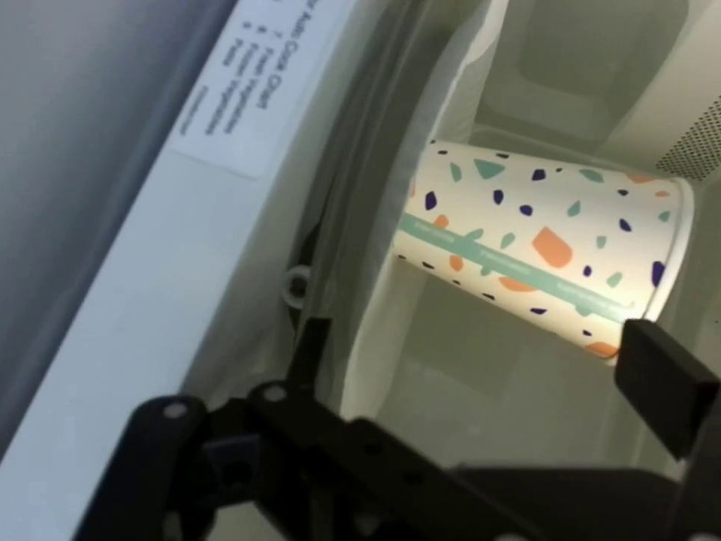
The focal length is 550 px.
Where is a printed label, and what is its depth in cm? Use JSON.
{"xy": [269, 47], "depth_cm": 13.7}
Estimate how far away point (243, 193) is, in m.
0.13
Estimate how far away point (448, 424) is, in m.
0.42
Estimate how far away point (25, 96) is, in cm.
11.1
